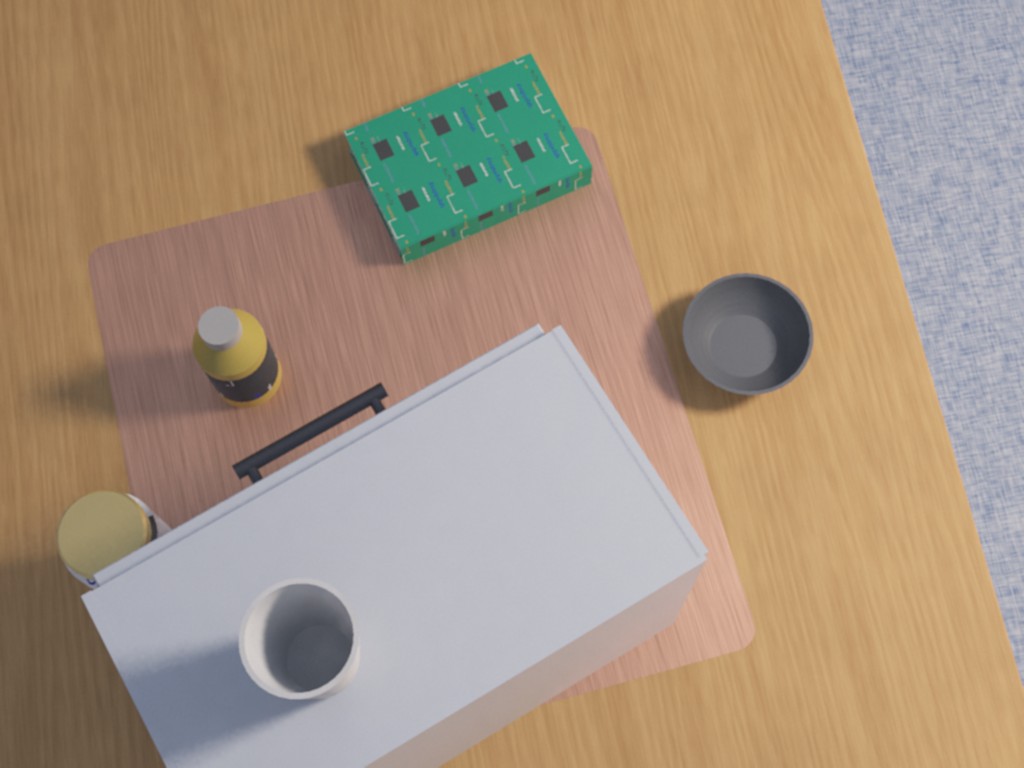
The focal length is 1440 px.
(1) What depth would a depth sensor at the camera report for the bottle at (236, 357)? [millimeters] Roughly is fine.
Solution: 1072 millimetres
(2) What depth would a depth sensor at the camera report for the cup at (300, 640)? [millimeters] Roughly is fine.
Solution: 854 millimetres
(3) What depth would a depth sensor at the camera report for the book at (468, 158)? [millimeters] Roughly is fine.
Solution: 1186 millimetres
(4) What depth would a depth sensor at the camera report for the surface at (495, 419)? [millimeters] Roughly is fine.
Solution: 901 millimetres
